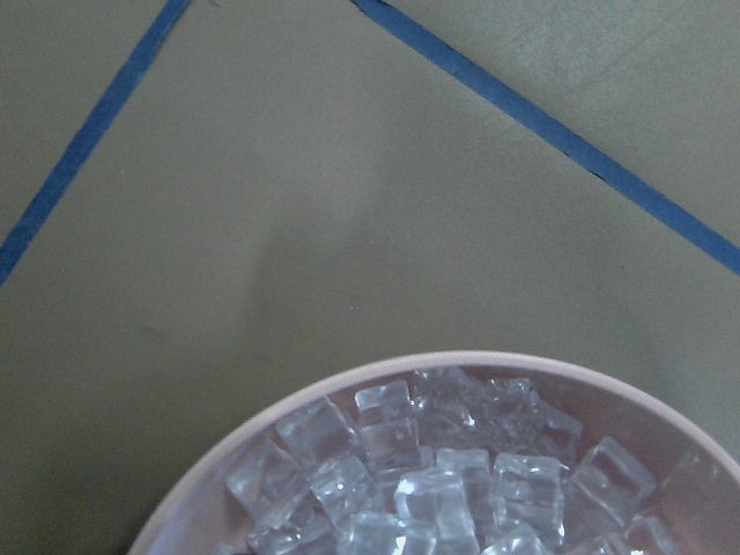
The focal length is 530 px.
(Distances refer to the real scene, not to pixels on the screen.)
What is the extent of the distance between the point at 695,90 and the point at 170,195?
23.8cm

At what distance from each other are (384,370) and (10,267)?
0.615 feet

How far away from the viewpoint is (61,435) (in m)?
0.236

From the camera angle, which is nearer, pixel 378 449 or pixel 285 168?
pixel 378 449

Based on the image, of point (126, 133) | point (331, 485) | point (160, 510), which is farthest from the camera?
point (126, 133)

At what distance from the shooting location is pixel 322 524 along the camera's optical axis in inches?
7.49

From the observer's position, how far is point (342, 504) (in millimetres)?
183

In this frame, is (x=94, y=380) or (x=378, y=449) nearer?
(x=378, y=449)

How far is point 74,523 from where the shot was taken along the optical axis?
238mm

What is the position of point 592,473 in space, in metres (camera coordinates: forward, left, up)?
(0.191, -0.079, -0.071)

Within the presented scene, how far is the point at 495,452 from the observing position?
19.0 cm

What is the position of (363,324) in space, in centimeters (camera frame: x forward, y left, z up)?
(23.8, 0.4, -2.2)

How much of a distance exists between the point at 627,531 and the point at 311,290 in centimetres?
15.2

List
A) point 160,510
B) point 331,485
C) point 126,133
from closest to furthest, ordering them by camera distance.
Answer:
point 160,510
point 331,485
point 126,133

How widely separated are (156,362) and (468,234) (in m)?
0.150

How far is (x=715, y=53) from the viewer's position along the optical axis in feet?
0.783

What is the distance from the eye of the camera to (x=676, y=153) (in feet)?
0.786

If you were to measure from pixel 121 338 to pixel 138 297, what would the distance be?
0.063 ft

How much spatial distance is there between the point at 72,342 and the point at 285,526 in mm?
125

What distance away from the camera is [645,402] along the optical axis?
143 mm

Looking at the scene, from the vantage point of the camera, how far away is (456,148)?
0.777 feet

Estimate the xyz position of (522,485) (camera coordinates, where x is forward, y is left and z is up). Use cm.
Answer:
(18.8, -5.3, -7.4)
